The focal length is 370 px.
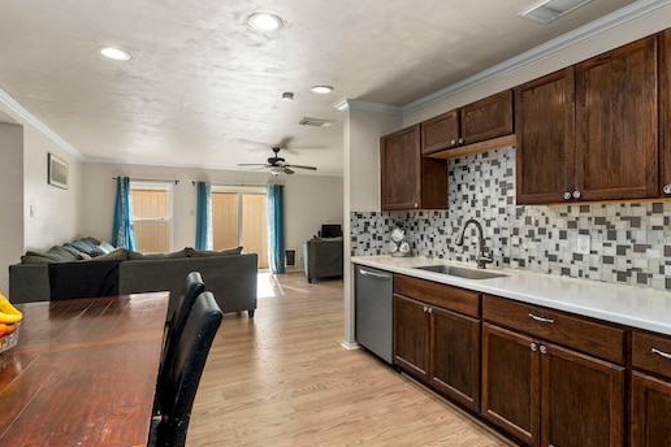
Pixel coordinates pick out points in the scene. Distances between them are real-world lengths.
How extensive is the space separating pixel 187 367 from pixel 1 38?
2.69 metres

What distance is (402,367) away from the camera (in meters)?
2.84

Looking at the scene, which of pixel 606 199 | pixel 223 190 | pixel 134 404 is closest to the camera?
pixel 134 404

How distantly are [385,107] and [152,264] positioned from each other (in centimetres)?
305

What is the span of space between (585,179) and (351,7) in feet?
5.08

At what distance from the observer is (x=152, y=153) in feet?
21.5

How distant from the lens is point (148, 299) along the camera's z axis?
7.34 feet

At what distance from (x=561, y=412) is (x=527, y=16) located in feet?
6.80

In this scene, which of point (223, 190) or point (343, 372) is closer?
point (343, 372)

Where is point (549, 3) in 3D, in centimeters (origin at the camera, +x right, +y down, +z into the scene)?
(113, -116, 189)

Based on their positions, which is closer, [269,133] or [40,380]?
[40,380]

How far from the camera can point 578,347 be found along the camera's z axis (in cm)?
159

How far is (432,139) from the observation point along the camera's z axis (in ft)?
9.69

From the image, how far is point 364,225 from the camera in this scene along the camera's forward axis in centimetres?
359

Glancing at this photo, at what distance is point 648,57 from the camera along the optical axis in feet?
5.30

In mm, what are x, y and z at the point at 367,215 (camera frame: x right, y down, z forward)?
(322, -82, 3610)

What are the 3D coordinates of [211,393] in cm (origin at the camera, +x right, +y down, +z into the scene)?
(-88, 121, 267)

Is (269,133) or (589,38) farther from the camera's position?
(269,133)

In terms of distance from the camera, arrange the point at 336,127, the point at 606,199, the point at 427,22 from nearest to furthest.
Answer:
the point at 606,199 → the point at 427,22 → the point at 336,127

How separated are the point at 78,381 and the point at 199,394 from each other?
1719mm

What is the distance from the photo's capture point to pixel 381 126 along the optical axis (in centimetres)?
369

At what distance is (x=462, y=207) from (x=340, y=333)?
6.15 feet

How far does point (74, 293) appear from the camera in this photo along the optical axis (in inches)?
150
